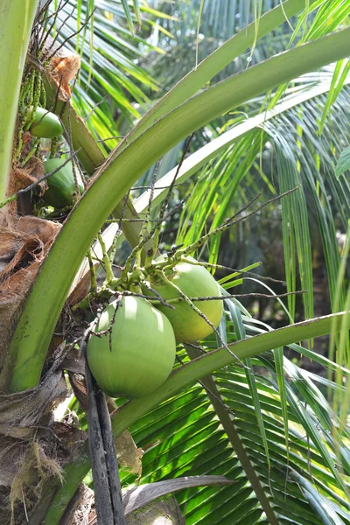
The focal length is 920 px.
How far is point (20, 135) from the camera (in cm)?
211.5
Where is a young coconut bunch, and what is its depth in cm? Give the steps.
Position in the image: (151, 310)
Edges: (106, 392), (253, 201)
Size in pixels = sqrt((253 - 106)**2 + (392 - 201)**2) = 241 px
Physical size ~ 48.6 cm
Distance from the camera = focal length * physical size / size in pixels = 920 * 48.6 / 241 = 185.5 cm
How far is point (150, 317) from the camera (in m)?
1.81
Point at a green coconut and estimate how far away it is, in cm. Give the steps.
Position in the image: (132, 349)
Edges: (121, 395), (143, 299)
Size in pixels = sqrt((143 - 121)**2 + (395 - 299)**2) = 98 px
Physical size ~ 19.5 cm
Distance from the camera = focal length * physical size / size in pixels = 920 * 19.5 / 98 = 183.1 cm
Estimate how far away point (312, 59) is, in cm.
172.6
